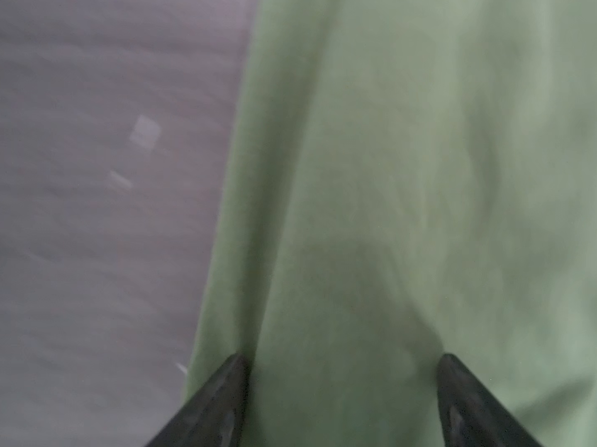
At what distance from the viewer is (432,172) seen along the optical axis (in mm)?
91

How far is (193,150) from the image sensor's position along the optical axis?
97 mm

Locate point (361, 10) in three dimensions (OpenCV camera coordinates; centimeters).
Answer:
(2.2, -6.8, 9.1)

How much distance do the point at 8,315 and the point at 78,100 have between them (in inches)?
2.68

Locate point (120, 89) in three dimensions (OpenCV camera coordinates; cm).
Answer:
(-5.6, -4.0, 9.7)

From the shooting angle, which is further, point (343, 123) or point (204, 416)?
point (343, 123)

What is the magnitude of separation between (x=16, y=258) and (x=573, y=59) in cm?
19.8

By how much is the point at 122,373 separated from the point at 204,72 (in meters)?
0.097

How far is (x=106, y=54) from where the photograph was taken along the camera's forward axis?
3.80 inches

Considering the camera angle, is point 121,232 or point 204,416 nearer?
point 204,416

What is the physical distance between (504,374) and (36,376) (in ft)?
0.522

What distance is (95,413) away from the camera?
10.5 cm

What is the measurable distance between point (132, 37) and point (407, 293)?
12.0 cm

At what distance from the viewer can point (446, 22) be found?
0.286ft

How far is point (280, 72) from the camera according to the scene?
95 mm

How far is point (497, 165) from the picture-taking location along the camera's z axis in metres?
0.088

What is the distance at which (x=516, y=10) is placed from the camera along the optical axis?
0.085 m

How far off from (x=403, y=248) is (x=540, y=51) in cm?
8.0

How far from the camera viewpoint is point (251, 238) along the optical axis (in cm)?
9.6

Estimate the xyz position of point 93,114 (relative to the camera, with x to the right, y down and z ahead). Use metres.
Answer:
(-0.064, -0.033, 0.098)
